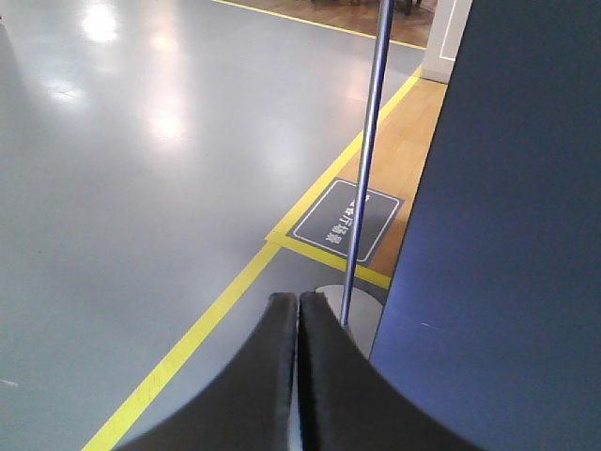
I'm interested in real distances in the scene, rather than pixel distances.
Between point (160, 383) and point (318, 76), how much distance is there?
215.9 cm

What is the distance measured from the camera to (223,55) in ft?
10.010

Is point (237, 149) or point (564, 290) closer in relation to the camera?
point (564, 290)

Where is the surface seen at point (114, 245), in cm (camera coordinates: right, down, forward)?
(-62.2, 12.2, 155.9)

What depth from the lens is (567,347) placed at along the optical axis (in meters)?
0.560

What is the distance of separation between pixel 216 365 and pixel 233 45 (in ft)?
8.346

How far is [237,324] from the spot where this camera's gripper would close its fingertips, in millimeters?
1256

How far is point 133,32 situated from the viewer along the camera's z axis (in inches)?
129.85

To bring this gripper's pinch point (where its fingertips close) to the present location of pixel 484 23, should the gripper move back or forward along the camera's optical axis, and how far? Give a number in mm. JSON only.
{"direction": "forward", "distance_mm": 296}

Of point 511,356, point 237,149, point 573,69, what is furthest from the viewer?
point 237,149

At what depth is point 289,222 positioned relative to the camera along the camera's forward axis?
1.707m

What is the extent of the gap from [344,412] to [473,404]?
2.355ft

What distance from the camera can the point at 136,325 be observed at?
1312 millimetres

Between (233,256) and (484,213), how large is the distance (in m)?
1.130

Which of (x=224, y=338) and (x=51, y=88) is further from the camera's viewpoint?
(x=51, y=88)

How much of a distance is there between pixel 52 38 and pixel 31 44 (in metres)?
0.144

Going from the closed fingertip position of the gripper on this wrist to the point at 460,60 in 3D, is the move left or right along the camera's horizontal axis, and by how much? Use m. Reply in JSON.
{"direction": "right", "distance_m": 0.151}

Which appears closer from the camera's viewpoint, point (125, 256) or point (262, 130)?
point (125, 256)

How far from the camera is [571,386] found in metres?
0.589

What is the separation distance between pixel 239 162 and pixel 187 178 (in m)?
0.246

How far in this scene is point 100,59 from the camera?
286.4 cm

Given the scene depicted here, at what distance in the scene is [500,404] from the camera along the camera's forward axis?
664mm

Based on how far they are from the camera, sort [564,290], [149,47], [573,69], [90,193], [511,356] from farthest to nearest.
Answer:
[149,47], [90,193], [511,356], [564,290], [573,69]

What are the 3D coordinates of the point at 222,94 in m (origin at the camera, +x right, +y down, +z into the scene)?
(-0.433, -0.635, 2.576)

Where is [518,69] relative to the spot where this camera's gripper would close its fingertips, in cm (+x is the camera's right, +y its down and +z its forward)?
(19.7, -15.6, 30.4)

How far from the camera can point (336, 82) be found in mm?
2815

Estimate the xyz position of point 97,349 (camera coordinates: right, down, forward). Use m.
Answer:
(-0.538, 0.374, 1.240)
